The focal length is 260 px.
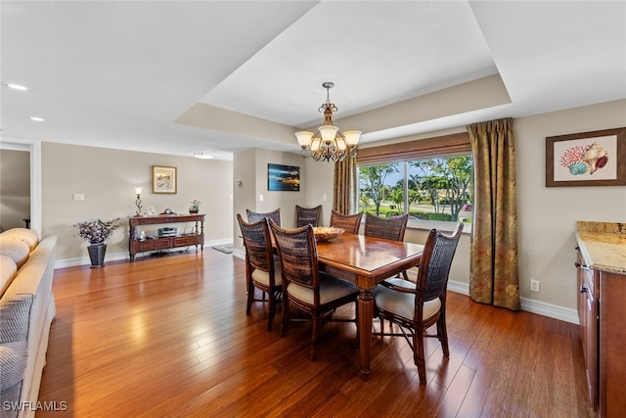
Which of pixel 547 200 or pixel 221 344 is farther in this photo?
pixel 547 200

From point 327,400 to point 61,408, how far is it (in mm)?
1540

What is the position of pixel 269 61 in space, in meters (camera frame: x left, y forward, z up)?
(0.38, 2.27, 1.30)

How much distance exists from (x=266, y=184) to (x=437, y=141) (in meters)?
2.83

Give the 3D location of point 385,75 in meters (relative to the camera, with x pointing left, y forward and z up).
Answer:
(-0.71, 2.51, 1.29)

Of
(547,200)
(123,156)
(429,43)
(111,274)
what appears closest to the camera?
(429,43)

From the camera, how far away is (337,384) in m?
1.71

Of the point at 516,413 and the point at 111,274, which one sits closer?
the point at 516,413

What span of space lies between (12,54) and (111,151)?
3.77m

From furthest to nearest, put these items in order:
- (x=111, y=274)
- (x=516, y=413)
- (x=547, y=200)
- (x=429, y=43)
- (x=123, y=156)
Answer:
(x=123, y=156)
(x=111, y=274)
(x=547, y=200)
(x=429, y=43)
(x=516, y=413)

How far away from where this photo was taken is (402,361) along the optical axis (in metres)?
1.92

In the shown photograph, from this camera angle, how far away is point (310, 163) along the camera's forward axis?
5082 millimetres

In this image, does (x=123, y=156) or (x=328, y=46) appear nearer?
(x=328, y=46)

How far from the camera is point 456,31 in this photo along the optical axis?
5.99ft

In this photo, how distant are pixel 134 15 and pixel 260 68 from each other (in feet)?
4.02

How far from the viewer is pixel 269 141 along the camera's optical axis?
4.00 metres

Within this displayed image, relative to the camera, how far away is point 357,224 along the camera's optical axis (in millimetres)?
3348

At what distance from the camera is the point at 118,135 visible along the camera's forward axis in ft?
12.4

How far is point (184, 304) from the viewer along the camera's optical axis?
2881 millimetres

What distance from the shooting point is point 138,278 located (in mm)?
3764

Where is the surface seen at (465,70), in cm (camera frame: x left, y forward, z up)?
(-141, 240, 128)

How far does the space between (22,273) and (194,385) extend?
1189 millimetres

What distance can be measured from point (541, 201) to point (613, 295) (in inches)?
71.3
